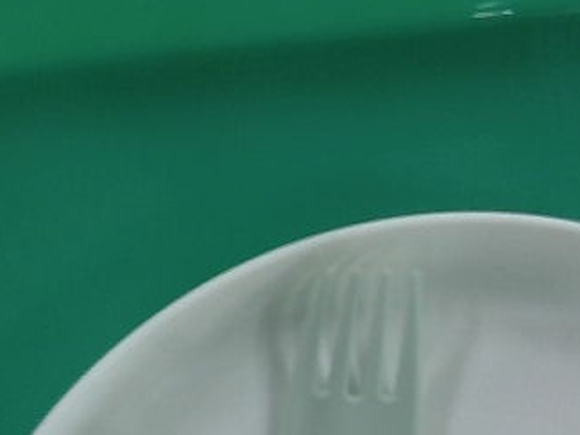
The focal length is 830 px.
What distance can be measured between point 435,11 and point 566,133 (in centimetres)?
3.6

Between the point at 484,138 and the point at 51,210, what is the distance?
0.086 meters

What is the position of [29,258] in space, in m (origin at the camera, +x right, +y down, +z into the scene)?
(-0.050, 0.008, 0.159)

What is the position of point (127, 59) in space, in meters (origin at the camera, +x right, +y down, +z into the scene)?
(-0.032, -0.031, 0.162)

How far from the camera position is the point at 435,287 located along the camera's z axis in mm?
153

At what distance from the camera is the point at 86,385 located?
14.4cm

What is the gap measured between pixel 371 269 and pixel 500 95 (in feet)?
0.151

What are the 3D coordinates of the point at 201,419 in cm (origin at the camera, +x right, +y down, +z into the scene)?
(-1.6, 3.7, 15.0)

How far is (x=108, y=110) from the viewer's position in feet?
0.529

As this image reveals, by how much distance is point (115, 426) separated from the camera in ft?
0.479

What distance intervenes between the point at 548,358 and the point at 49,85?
0.356 ft

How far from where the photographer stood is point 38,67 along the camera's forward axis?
16.0 centimetres

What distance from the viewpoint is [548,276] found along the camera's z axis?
15.1 centimetres

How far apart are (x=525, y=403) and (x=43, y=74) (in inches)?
4.36

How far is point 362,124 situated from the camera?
0.542 ft

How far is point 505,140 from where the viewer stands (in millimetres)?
167

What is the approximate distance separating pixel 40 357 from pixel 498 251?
88 millimetres

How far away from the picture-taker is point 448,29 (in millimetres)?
167
